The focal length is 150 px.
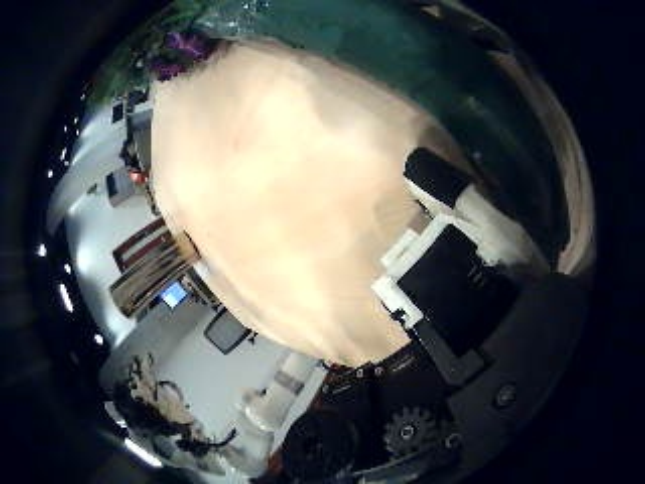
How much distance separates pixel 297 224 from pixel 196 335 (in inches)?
110.23

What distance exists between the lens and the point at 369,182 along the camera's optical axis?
3.08 inches

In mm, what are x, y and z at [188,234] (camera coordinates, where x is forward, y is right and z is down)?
(334, -349, -9)

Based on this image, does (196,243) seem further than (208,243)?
Yes

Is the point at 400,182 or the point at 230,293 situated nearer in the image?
the point at 400,182

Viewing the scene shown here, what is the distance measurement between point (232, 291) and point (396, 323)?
0.380 metres

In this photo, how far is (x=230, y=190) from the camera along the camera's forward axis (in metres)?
0.141

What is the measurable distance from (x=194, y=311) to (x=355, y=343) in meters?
2.784

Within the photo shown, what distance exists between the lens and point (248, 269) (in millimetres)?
216

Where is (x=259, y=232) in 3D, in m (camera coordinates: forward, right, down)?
(0.153, -0.061, -0.006)

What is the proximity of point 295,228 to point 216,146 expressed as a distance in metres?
0.117

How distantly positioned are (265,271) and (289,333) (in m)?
0.208

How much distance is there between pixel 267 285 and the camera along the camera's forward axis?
0.214 m

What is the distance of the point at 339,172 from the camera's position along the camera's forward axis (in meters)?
0.083

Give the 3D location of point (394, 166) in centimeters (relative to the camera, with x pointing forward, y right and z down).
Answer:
(6.8, 3.8, -3.6)

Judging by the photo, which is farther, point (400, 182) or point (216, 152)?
point (216, 152)

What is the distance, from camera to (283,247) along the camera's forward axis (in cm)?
14.4

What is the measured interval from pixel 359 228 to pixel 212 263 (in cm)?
36.6

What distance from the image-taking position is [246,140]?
100 millimetres

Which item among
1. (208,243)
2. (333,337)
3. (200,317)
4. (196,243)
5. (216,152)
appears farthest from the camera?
(200,317)

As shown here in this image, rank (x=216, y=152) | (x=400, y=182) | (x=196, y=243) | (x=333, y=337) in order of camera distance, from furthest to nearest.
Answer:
(x=196, y=243), (x=333, y=337), (x=216, y=152), (x=400, y=182)

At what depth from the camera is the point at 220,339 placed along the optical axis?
1.426 metres

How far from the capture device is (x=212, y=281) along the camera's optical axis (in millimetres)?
455
